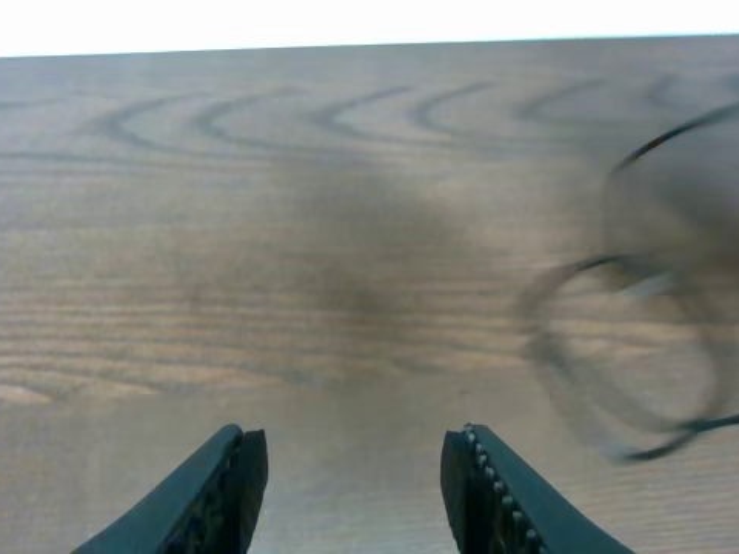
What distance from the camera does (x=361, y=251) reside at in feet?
1.333

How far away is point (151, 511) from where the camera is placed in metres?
0.060

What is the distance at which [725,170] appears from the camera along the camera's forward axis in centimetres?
46.9

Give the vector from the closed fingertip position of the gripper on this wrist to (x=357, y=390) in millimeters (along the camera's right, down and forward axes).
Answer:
(-5, 47, 261)

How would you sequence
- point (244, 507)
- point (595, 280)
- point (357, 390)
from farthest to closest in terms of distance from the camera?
1. point (595, 280)
2. point (357, 390)
3. point (244, 507)

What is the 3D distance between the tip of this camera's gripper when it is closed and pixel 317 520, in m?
0.256

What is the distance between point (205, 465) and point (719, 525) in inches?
15.25

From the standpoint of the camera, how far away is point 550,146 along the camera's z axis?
46.8cm

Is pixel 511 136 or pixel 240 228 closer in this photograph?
pixel 240 228

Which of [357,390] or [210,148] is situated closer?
[357,390]

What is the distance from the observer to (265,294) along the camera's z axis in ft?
1.261

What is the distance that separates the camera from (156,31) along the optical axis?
18.76 inches

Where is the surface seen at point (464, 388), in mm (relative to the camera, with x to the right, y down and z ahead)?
(68, 80, 362)

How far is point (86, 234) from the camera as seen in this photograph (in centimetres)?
39.8

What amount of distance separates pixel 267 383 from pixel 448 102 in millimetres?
316

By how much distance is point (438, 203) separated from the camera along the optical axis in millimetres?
432

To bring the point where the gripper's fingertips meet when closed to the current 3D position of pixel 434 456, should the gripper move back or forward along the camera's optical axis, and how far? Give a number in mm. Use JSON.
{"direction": "forward", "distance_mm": 245}

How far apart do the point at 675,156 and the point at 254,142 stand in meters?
0.390

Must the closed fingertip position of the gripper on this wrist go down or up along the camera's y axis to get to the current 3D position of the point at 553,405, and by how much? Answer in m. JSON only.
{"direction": "down", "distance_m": 0.058}

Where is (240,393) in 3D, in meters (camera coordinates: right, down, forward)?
(-0.091, 0.082, 0.350)

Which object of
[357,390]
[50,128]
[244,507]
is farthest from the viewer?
[50,128]

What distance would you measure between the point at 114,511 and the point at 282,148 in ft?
1.017

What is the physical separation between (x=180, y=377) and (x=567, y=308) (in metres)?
0.296

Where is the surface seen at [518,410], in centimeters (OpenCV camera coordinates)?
(10.5, 9.5, 35.7)

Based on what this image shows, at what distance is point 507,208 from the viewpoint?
0.434m

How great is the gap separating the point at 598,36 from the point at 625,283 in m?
0.298

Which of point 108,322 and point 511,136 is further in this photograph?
point 511,136
